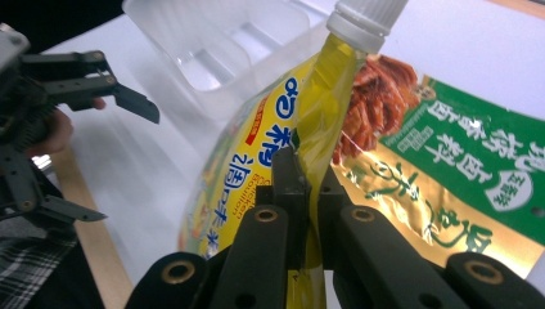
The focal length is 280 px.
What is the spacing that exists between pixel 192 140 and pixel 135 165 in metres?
0.063

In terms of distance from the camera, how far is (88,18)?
100.2 cm

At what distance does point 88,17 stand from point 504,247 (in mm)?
1283

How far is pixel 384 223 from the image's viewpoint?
6.7 centimetres

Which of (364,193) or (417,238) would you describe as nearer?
(417,238)

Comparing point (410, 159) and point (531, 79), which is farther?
point (531, 79)

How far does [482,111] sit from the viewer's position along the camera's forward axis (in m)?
0.254

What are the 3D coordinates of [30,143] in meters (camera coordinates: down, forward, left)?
(-0.008, 0.213, 0.185)

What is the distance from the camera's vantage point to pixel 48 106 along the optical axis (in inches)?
8.21

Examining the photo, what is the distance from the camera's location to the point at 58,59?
212 mm

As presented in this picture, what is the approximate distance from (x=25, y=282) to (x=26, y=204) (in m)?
0.105

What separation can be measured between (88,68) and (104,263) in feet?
0.540

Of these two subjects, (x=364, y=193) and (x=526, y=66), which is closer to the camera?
(x=364, y=193)

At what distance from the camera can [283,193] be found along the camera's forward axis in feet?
0.256

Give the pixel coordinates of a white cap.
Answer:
(365,21)

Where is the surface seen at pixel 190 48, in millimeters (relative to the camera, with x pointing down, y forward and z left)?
(-137, 362, 105)

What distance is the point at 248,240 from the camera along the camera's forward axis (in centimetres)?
6.2

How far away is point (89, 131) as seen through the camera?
32.2cm
